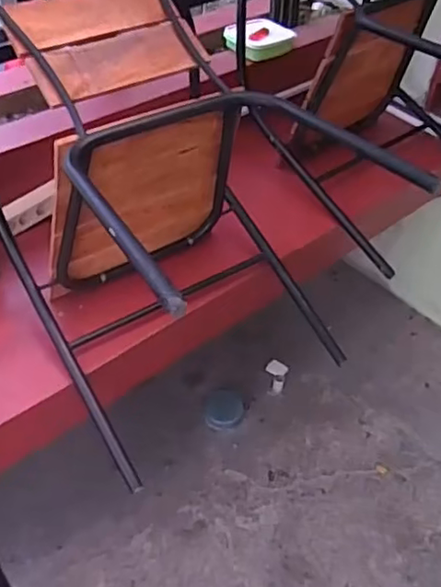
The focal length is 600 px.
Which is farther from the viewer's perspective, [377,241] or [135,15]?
[377,241]

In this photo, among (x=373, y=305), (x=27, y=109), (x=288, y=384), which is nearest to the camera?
(x=27, y=109)

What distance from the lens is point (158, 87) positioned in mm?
1373

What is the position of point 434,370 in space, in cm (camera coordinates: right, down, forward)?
(72.7, 26.0, 209.0)

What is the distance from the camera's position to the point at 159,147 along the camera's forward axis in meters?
1.041

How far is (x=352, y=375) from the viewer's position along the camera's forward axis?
6.849ft

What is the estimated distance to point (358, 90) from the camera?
63.17 inches

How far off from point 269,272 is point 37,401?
0.569m

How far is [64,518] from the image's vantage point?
1.695 m

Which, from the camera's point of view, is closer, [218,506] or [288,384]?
[218,506]

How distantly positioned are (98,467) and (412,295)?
1.314 meters

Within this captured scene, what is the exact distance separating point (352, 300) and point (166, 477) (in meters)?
0.942

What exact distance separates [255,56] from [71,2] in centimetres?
68.8

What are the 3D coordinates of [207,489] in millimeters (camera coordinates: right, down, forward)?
(-39, 575, 1799)

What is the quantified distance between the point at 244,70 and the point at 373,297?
3.616ft

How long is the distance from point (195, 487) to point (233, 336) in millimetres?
548

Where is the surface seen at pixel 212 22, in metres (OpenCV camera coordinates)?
(-0.030, -0.970, 2.109)

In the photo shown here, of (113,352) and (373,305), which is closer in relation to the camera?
(113,352)

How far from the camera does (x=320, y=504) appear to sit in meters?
1.785

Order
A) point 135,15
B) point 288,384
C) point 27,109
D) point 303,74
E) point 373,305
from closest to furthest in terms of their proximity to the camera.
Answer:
point 135,15 → point 27,109 → point 303,74 → point 288,384 → point 373,305

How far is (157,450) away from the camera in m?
1.889

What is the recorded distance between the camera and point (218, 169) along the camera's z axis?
1.193m

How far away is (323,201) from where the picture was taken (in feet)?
4.890
